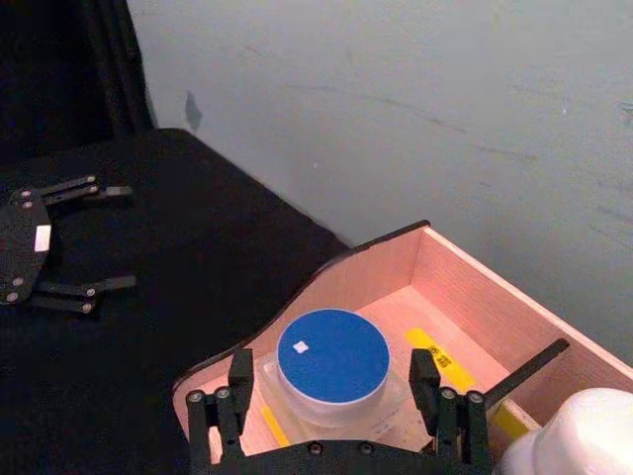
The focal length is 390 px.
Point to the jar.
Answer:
(332, 349)

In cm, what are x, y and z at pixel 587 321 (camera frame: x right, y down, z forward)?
(19.7, 6.0, 27.8)

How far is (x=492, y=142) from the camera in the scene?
11.06 inches

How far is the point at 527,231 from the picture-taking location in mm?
286

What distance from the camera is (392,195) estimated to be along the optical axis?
0.384 metres

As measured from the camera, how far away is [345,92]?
0.377 m

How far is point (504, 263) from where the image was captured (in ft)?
1.025

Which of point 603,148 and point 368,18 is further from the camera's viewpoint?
point 368,18

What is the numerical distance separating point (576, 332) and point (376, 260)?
11.6cm

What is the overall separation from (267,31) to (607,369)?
0.430 m

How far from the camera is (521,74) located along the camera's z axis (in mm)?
247

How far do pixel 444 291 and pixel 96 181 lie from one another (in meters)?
0.267

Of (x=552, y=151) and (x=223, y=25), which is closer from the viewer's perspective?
(x=552, y=151)

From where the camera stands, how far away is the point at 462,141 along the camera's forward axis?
0.299m

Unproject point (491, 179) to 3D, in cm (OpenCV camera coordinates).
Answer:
(13.4, -4.4, 29.3)

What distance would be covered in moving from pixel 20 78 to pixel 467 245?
805mm

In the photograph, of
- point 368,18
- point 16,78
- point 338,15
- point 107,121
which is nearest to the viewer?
point 368,18

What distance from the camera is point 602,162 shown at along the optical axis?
231 millimetres
